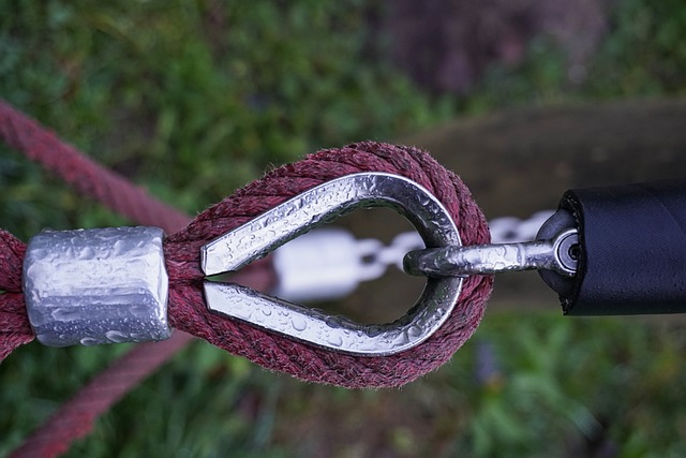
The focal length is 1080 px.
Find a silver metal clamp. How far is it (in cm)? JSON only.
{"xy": [97, 285], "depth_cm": 40.3}
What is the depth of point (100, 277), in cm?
40.3
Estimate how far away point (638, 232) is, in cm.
41.2
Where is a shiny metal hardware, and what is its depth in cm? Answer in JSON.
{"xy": [312, 218], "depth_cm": 41.7}
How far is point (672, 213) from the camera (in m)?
0.413
